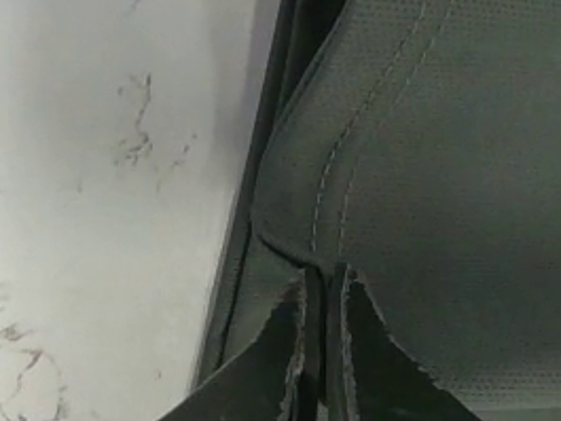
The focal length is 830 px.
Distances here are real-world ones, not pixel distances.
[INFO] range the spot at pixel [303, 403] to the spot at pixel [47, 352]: 10 cm
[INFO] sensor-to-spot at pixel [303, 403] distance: 9 cm
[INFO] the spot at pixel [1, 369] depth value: 18 cm
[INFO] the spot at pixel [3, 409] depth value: 18 cm
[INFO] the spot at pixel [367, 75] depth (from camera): 16 cm
